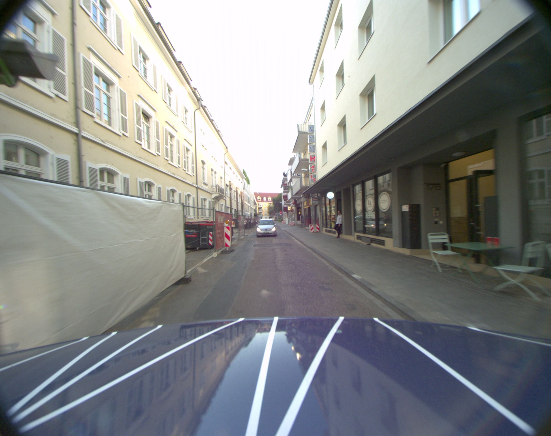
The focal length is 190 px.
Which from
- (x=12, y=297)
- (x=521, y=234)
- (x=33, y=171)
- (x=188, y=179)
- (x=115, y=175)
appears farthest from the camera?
(x=188, y=179)

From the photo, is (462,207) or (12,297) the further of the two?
(462,207)

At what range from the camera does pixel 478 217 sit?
4506 millimetres

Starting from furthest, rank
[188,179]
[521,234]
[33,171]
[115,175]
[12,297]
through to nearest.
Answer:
[188,179] → [115,175] → [33,171] → [521,234] → [12,297]

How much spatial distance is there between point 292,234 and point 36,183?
1601 cm

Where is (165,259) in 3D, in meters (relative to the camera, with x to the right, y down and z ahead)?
(-2.16, 0.77, 3.78)

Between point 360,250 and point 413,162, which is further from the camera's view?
point 360,250

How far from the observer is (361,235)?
9.98 metres

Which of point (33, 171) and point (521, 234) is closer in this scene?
point (521, 234)

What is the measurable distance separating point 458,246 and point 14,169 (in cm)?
1363

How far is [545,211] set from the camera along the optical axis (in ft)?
11.7

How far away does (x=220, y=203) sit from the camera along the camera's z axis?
2734cm

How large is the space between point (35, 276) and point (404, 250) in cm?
839

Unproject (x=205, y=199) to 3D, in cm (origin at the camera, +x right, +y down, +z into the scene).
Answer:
(-780, -229, 2116)

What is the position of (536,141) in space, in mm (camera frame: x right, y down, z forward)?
(4752, -1431, 3533)

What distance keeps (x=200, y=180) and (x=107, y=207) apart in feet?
60.5

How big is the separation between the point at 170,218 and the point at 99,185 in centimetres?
675

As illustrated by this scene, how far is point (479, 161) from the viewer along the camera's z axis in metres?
6.39

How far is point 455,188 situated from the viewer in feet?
21.2

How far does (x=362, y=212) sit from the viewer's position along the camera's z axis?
975cm

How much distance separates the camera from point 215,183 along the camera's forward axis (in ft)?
85.8

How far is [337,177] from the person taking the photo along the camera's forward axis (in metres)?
9.50

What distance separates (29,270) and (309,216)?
77.6 feet
